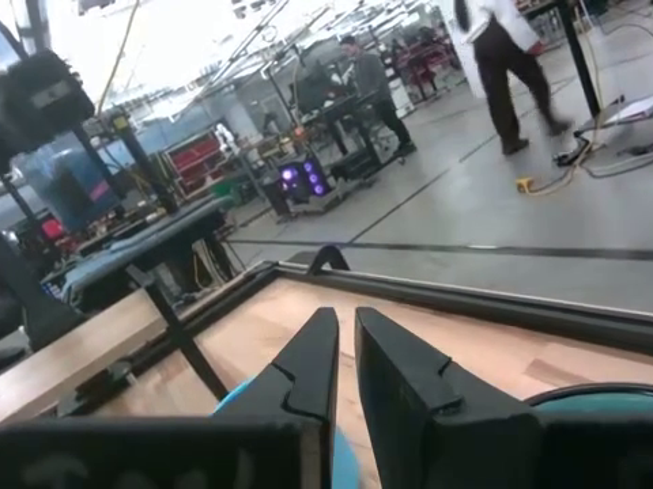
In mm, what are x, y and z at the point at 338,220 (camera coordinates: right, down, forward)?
(101, -228, 4260)

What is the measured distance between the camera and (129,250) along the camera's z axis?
1.081 meters

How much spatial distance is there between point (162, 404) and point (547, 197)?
261.9 centimetres

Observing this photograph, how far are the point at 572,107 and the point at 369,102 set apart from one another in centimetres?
200.8

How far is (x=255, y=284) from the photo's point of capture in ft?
2.704

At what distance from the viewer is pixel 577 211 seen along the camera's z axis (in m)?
2.354

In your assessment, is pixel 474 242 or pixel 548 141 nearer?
pixel 474 242

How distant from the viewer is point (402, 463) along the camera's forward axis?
7.8cm

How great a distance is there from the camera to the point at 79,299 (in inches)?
39.89

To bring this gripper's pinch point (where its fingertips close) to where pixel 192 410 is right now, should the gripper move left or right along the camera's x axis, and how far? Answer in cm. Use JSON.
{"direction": "left", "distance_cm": 16.9}

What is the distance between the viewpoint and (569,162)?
2930mm

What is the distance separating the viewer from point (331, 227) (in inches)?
162.30

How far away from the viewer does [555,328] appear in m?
0.365

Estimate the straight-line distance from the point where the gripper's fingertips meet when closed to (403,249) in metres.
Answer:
2.894

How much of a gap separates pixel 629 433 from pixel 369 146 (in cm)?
506.0

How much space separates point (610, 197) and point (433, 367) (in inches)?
105.27

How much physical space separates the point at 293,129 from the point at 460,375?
512.9 centimetres

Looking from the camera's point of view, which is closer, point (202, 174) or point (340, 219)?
point (340, 219)

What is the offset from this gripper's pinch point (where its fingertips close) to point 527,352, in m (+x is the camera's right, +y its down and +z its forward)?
(0.156, 0.068, 0.253)

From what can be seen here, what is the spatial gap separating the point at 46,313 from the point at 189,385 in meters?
0.254

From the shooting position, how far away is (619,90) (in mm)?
3274

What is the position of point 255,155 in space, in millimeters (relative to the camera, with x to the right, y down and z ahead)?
(-830, -1024, 5042)

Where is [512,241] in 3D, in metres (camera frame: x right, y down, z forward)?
(0.979, -0.018, 2.392)

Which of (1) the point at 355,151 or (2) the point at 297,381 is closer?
(2) the point at 297,381

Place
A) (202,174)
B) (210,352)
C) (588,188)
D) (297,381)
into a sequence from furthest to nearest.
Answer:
(202,174) → (588,188) → (210,352) → (297,381)

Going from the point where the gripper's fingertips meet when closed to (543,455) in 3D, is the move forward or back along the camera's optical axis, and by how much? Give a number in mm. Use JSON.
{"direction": "back", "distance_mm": 69}

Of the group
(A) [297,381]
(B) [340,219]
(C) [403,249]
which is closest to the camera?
(A) [297,381]
